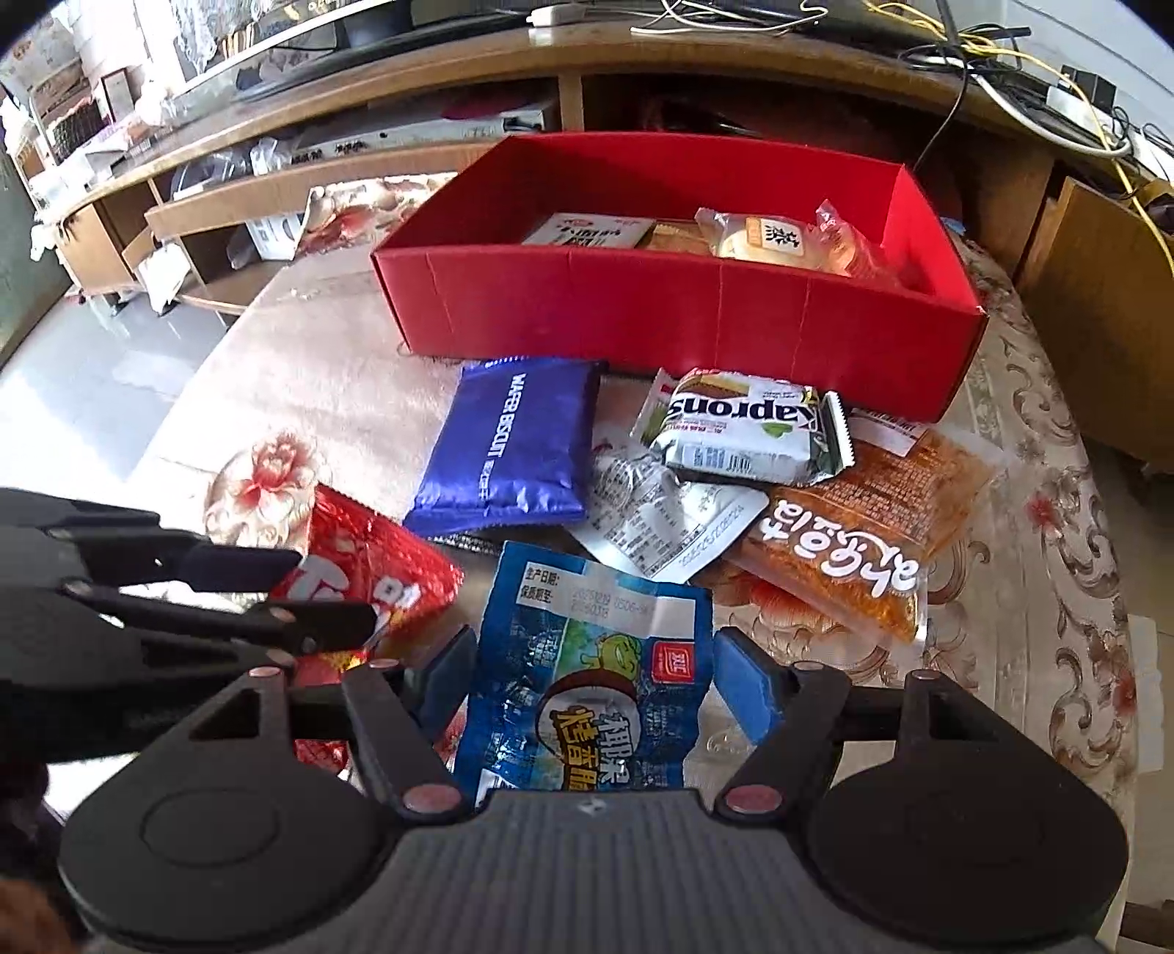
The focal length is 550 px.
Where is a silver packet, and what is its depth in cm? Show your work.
Pixel: (660, 514)
Opposite edges: (589, 488), (728, 547)
Size in the image = √((728 − 589)² + (547 − 488)²) = 151 px
Real size ≈ 5.7 cm
Distance = focal length × real size ÷ size in the image = 550 × 5.7 ÷ 151 = 20.8 cm
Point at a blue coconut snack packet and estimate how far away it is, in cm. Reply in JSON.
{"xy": [588, 675], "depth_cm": 12.7}
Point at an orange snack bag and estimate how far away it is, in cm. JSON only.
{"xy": [859, 544], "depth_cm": 17.8}
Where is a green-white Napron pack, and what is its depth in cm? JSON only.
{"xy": [741, 429], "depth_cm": 20.6}
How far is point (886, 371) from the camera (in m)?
0.211
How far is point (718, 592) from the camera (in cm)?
20.1
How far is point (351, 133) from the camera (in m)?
0.430
